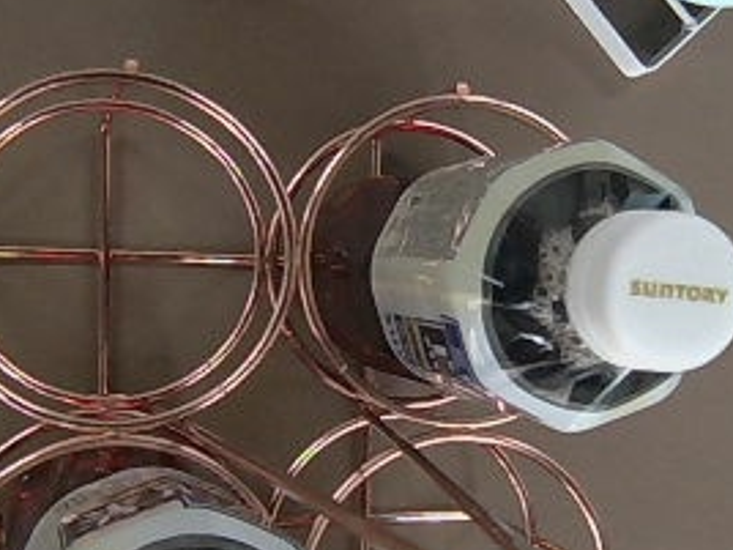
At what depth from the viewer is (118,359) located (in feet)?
1.400

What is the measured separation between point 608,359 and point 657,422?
235 millimetres

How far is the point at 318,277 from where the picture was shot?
15.16 inches

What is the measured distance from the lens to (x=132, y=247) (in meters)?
0.428

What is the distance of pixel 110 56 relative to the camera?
16.79 inches

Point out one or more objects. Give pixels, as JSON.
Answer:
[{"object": "copper wire basket", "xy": [94, 244]}]

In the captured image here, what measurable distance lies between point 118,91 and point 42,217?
48 millimetres

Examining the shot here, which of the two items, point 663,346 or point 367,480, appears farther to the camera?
point 367,480

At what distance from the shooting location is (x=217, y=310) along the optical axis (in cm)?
43.4

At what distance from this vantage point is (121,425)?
363 mm

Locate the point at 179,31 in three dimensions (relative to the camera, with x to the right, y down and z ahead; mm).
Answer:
(-62, -80, 432)

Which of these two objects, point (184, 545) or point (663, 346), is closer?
point (663, 346)

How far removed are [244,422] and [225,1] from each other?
142 mm

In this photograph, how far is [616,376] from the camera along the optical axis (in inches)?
10.43

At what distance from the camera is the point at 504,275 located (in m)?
0.267

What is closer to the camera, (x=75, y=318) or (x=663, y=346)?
(x=663, y=346)

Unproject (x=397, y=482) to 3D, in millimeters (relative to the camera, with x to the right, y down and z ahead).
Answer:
(11, 73, 447)

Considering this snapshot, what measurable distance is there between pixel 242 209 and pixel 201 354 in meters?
0.051
